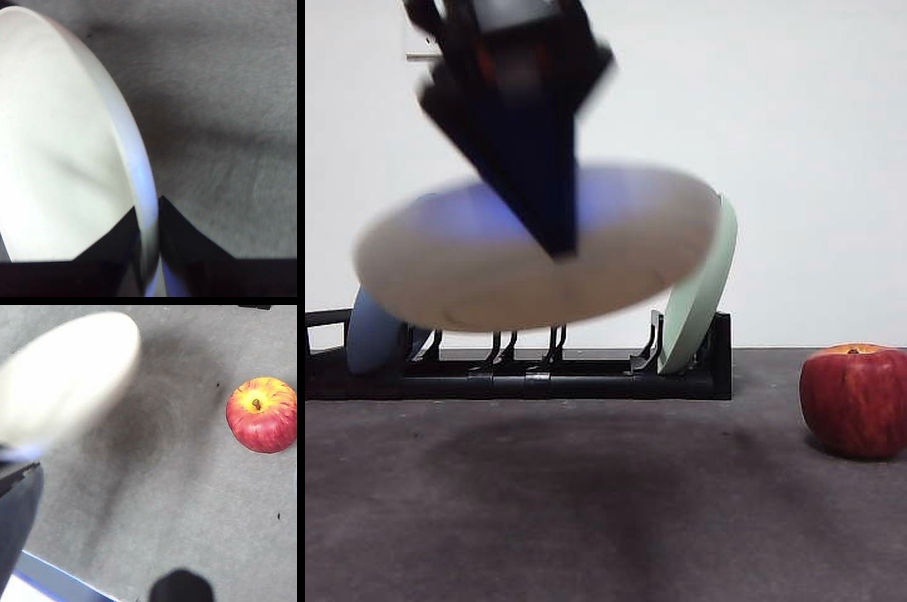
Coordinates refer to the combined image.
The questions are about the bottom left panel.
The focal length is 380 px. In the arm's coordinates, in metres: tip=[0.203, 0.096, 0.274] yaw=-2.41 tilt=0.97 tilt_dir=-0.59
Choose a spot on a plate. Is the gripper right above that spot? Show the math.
Plate: pixel (56, 388)
Spot straight below the gripper: (272, 575)
Gap right in the picture ≈ -0.199 m
Gap up in the picture ≈ 0.181 m
Picture right, in the arm's axes = (cos(yaw), sin(yaw)) = (cos(-2.41), sin(-2.41)) = (-0.744, -0.668)
Picture up, in the arm's axes = (-sin(yaw), cos(yaw)) = (0.668, -0.744)
Move = gap right * picture right + gap up * picture up = -0.199 * (-0.744, -0.668) + 0.181 * (0.668, -0.744) = (0.269, -0.002) m
Goal = tip + move = (0.203, 0.096) + (0.269, -0.002) = (0.472, 0.094) m
Distance to move = sqrt(0.269^2 + (-0.002)^2) = 0.269 m
Lined up (within 0.02 m)? 0.269 >= 0.02, so no
